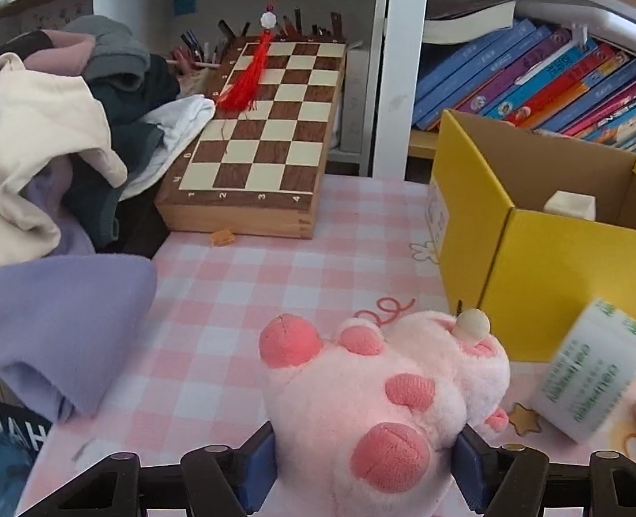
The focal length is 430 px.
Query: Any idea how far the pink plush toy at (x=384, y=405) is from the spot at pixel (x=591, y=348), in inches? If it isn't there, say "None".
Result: 5.6 inches
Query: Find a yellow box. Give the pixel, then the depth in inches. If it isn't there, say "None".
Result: (x=586, y=272), 8.9 inches
